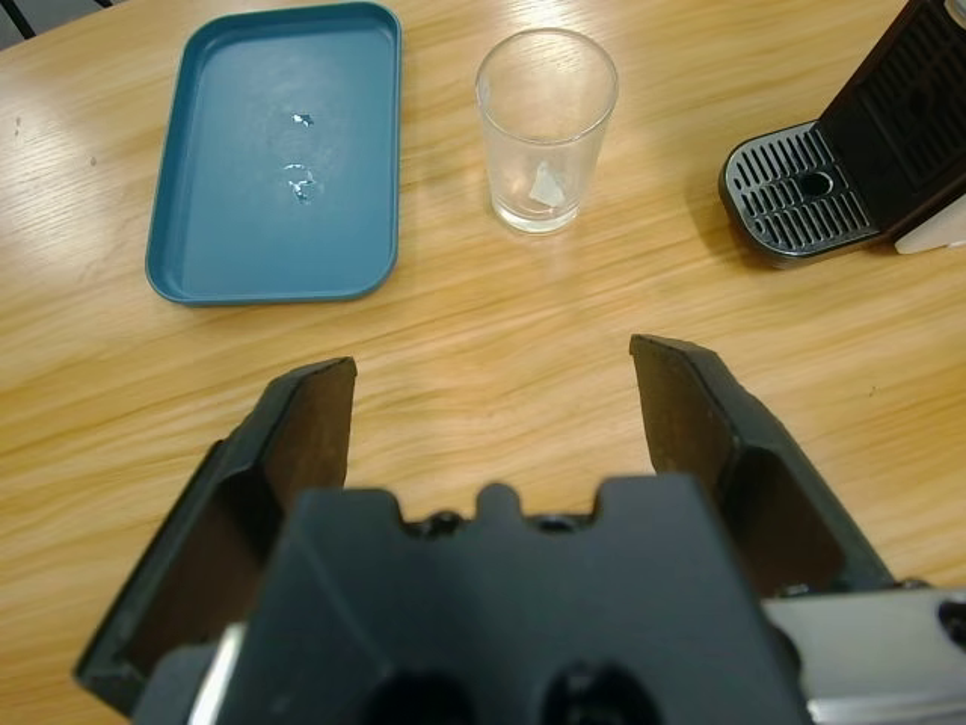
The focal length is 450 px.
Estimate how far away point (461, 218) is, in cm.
30.5
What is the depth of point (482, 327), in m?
0.289
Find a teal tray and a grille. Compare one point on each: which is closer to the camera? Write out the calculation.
Teal tray: at (279, 151), depth ≈ 32.0 cm
Grille: at (793, 204), depth ≈ 26.7 cm
Depths: 26.7 < 32.0
Answer: grille
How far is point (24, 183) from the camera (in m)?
0.328
